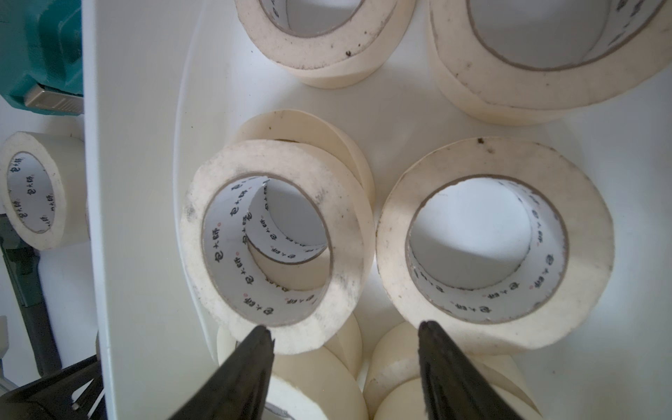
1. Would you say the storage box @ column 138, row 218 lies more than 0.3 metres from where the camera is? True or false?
false
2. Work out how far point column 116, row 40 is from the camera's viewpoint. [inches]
4.8 inches from the camera.
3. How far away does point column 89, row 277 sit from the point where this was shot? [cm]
Point column 89, row 277 sits about 28.1 centimetres away.
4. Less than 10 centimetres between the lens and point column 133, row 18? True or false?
false
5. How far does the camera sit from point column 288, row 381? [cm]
13.5 centimetres from the camera.
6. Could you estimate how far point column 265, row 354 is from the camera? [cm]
9.0 centimetres from the camera.
